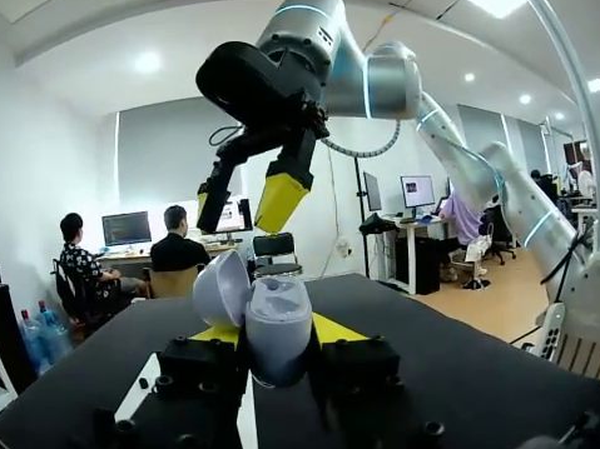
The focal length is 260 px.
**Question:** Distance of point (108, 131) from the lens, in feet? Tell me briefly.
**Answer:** That's 8.4 feet.

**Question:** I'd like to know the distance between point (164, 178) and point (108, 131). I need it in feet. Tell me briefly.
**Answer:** Around 3.6 feet.

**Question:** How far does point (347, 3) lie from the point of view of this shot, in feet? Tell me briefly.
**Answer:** Maybe 4.8 feet.

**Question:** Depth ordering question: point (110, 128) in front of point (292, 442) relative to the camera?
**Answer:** nope

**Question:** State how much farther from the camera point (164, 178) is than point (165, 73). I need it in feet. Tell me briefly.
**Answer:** It's 2.1 feet farther away.

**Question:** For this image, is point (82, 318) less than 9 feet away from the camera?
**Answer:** yep

